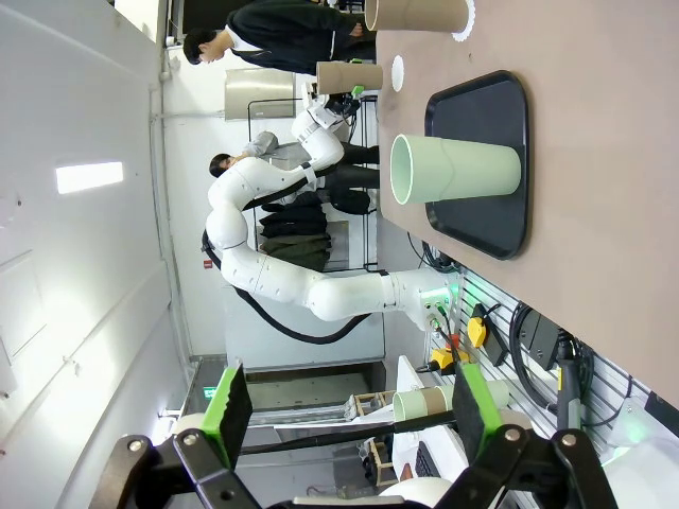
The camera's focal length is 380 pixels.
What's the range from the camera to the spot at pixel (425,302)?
Roughly 1.02 m.
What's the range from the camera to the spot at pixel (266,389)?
Roughly 5.04 m.
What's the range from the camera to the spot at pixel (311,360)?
Roughly 4.68 m.
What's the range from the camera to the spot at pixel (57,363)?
Roughly 2.09 m.
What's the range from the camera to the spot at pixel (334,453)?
Roughly 3.14 m.
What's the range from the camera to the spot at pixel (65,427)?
Roughly 2.00 m.
